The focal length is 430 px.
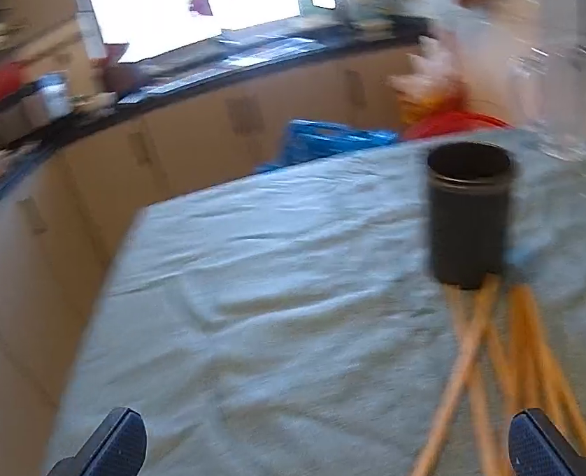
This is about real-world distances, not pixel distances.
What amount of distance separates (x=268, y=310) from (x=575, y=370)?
0.242m

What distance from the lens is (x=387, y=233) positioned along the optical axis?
16.36 inches

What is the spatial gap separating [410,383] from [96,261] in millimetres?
1600

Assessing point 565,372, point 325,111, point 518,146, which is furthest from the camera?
point 325,111

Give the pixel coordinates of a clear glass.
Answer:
(556, 101)

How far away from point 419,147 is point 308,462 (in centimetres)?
48.7

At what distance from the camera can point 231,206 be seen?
0.559m

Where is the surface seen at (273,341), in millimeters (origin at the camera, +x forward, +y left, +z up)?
(322, 16, -79)

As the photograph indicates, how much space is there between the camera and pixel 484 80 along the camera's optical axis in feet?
3.662

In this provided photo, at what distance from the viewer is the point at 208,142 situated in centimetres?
151.2

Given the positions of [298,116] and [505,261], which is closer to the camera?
[505,261]

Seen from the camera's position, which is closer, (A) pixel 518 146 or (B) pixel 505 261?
(B) pixel 505 261

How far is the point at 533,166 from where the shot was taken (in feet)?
1.575

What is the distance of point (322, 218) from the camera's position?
18.53 inches

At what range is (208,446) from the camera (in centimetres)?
24.8

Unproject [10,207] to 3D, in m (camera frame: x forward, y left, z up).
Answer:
(1.106, 0.860, 0.115)

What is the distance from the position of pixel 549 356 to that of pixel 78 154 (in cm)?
162.5

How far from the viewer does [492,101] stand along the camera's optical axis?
1.105m

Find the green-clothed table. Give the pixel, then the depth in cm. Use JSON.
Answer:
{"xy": [262, 311], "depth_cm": 35.6}
